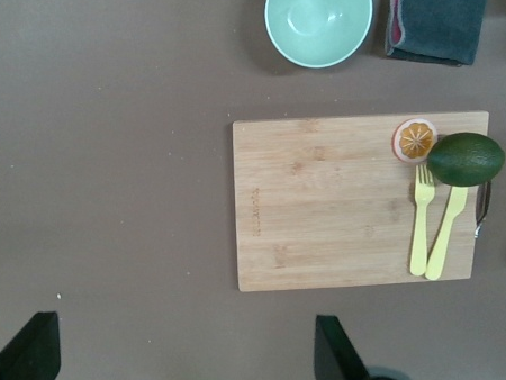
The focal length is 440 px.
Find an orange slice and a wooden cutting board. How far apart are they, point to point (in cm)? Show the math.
Orange slice: at (415, 136), depth ~ 55.3 cm
Wooden cutting board: at (325, 204), depth ~ 57.8 cm
Difference in the image plane ~ 14.0 cm
Depth difference = 57.8 - 55.3 = 2.5 cm
Distance = sqrt(difference in the image plane**2 + depth difference**2) = sqrt(14.0**2 + 2.5**2) = 14.2 cm
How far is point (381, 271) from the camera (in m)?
0.606
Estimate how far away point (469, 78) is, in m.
0.552
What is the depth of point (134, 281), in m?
0.616
